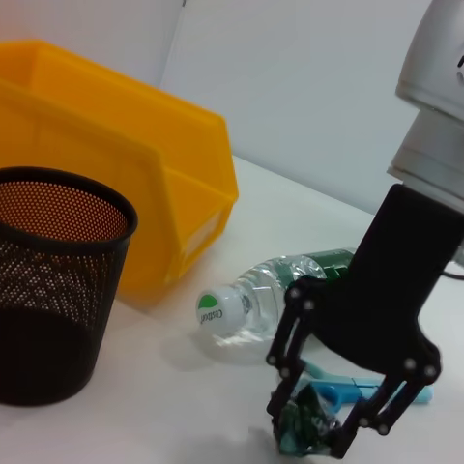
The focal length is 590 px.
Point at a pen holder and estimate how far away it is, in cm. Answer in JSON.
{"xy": [36, 290], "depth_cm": 28.8}
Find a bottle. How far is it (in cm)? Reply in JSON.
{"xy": [268, 290], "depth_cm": 41.4}
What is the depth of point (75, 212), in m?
0.344
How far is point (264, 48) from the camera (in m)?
0.773
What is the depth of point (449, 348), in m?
0.526
